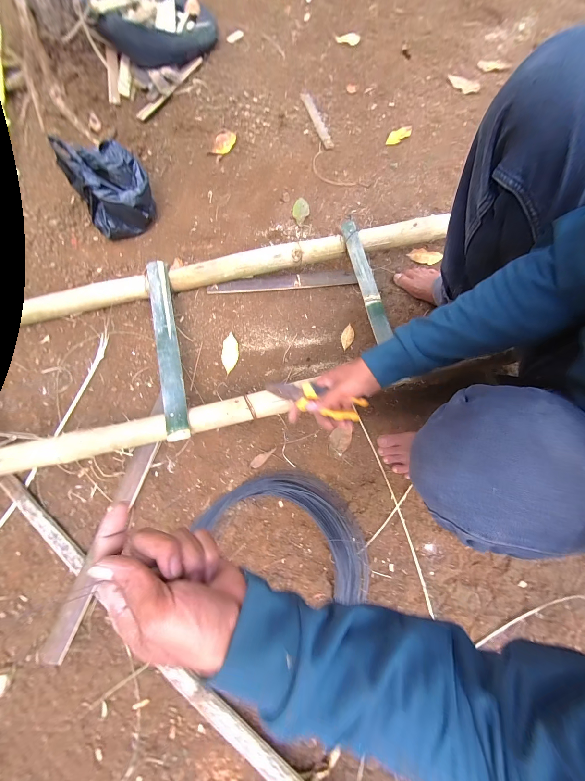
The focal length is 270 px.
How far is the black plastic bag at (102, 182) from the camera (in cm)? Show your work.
Edge pixels: (51, 135), (115, 241)
Real span ≈ 28.2 cm
Span in the image = √((115 − 51)² + (241 − 135)²) = 124 px
Distance from the camera = focal length × real span / span in the image = 270 × 28.2 / 124 = 61.4 cm
